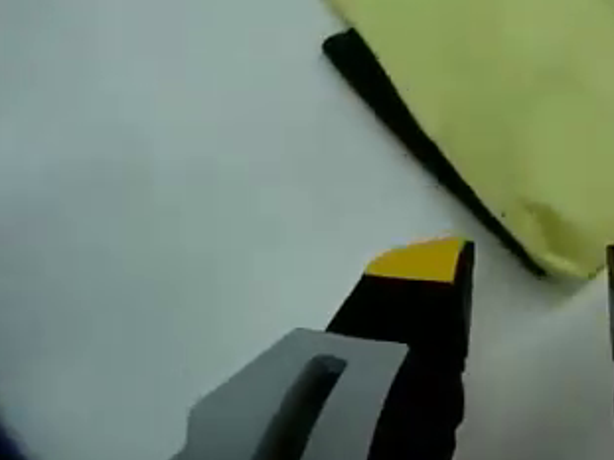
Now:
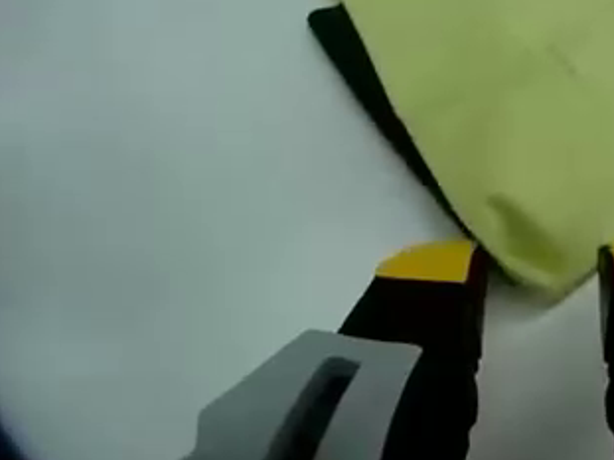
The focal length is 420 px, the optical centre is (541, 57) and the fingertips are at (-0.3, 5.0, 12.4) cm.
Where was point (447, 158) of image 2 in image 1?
[475, 171]
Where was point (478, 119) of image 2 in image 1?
[499, 133]
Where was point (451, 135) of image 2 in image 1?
[475, 149]
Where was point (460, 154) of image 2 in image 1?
[487, 167]
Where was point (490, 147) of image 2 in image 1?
[515, 159]
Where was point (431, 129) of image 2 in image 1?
[457, 145]
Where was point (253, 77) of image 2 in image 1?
[275, 105]
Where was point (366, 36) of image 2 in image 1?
[383, 60]
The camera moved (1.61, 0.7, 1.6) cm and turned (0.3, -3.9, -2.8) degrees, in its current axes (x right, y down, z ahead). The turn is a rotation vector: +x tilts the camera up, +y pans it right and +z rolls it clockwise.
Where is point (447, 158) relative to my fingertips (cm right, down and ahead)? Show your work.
Same point in image 1: (475, 171)
Lens distortion: small
Without the rotation = (475, 171) rotated by (-0.3, 3.9, 2.8) degrees = (498, 170)
Shift in x = 498 - 447 = 51 px
Pixels from centre = 498 - 541 = -43 px
Depth = (focal length · move right - pixels from centre · move ahead) / shift = (420 · 1.61 - (-43) · 1.6) / 51 = (676.2 - (-68.8)) / 51 = 745 / 51 = 14.6 cm
Right of the camera ≈ -3.4 cm
Down from the camera ≈ 3.7 cm
Offset = (right, down, depth) - fingertips = (-3.4, 3.7, 14.6) - (-0.3, 5.0, 12.4) = (-3.1, -1.3, 2.2) cm
Would the fingertips close on that exact spot? no
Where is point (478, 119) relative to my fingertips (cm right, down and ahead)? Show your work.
Same point in image 1: (499, 133)
Lens distortion: small
Without the rotation = (499, 133) rotated by (-0.3, 3.9, 2.8) degrees = (524, 133)
Shift in x = 524 - 478 = 46 px
Pixels from centre = 524 - 541 = -17 px
Depth = (focal length · move right - pixels from centre · move ahead) / shift = (420 · 1.61 - (-17) · 1.6) / 46 = (676.2 - (-27.2)) / 46 = 703.4 / 46 = 15.3 cm
Right of the camera = (x - centre x) · depth / focal length = (478 - 541) · 15.3 / 420 = -2.3 cm
Down from the camera = (y - centre y) · depth / focal length = (119 - 57) · 15.3 / 420 = 2.3 cm
Offset = (right, down, depth) - fingertips = (-2.3, 2.3, 15.3) - (-0.3, 5.0, 12.4) = (-2.0, -2.7, 2.9) cm
Would the fingertips close on that exact spot? no
